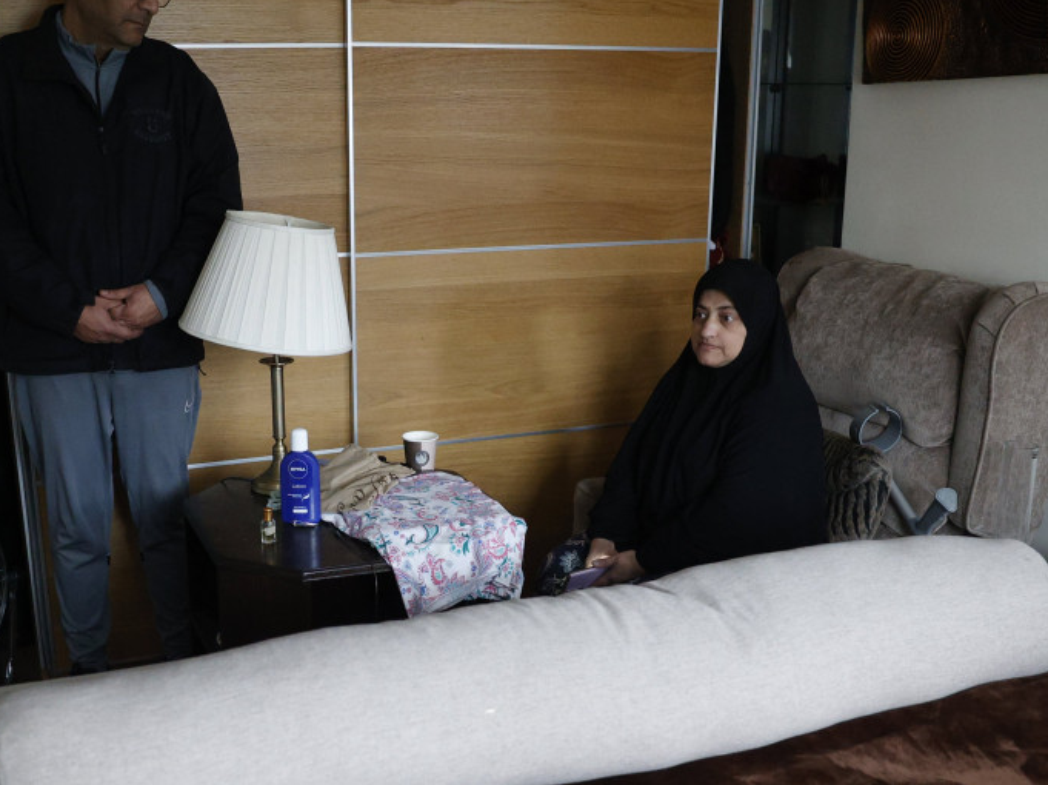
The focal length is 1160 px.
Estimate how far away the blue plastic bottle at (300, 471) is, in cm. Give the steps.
Endpoints: (298, 428), (301, 525)
True size ≈ 20.1 cm
Size in pixels = sqrt((301 - 298)^2 + (525 - 428)^2) = 97 px
Depth = focal length * true size / size in pixels = 1160 * 20.1 / 97 = 240.4 cm
